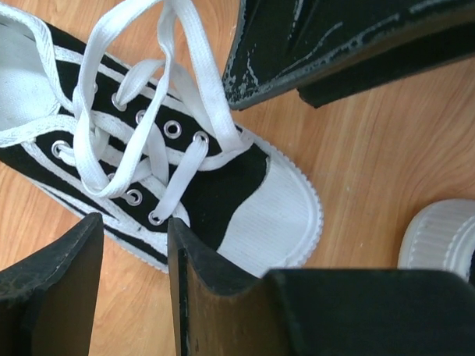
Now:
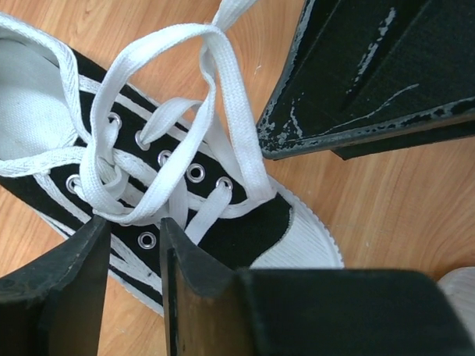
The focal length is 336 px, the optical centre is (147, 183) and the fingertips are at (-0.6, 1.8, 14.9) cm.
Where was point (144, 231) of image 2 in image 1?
[131, 188]
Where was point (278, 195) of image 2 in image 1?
[254, 145]
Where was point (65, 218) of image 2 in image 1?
[56, 183]
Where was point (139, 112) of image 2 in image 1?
[113, 76]
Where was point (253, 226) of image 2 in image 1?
[233, 176]
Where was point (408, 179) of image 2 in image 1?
[384, 123]
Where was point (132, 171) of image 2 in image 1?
[112, 130]
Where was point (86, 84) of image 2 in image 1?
[62, 54]
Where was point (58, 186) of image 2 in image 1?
[44, 152]
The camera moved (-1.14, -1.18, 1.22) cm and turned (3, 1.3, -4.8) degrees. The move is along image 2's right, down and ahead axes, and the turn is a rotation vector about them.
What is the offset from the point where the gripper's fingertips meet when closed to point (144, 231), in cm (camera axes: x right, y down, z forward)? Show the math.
Same point in image 1: (131, 188)
Lens distortion: small
Corrected for the turn = (131, 188) rotated by (-3, -1.3, 4.8) degrees = (122, 204)
Shift in y = 204 − 231 = -27 px
Pixels from centre = 204 − 183 = 21 px
Depth = (focal length × move down − pixels from centre × move ahead) ÷ shift = (336 × (-1.18) − 21 × 1.22) ÷ (-27) = (-396.48 − 25.62) ÷ (-27) = -422.1 ÷ (-27) = 15.6 cm
Right of the camera = (x − centre x) × depth ÷ focal length = (144 − 147) × 15.6 ÷ 336 = -0.1 cm
Down from the camera = (y − centre y) × depth ÷ focal length = (231 − 183) × 15.6 ÷ 336 = 2.2 cm
Offset = (right, down, depth) − fingertips = (-0.1, 2.2, 15.6) − (-0.6, 1.8, 14.9) = (0.5, 0.4, 0.7) cm
If I closed now, would that point be between the fingertips? yes
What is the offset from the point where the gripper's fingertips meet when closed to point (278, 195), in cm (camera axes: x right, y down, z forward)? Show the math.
Same point in image 1: (254, 145)
Lens distortion: small
Corrected for the turn = (254, 145) rotated by (-3, -1.3, 4.8) degrees = (247, 172)
Shift in x = 247 − 278 = -31 px
Pixels from centre = 247 − 147 = 100 px
Depth = (focal length × move right − pixels from centre × move ahead) ÷ shift = (336 × (-1.14) − 100 × 1.22) ÷ (-31) = (-383.04 − 122) ÷ (-31) = -505.04 ÷ (-31) = 16.3 cm
Right of the camera = (x − centre x) × depth ÷ focal length = (278 − 147) × 16.3 ÷ 336 = 6.4 cm
Down from the camera = (y − centre y) × depth ÷ focal length = (195 − 183) × 16.3 ÷ 336 = 0.6 cm
Offset = (right, down, depth) − fingertips = (6.4, 0.6, 16.3) − (-0.6, 1.8, 14.9) = (7.0, -1.2, 1.4) cm
If I closed now, would that point be between the fingertips? no
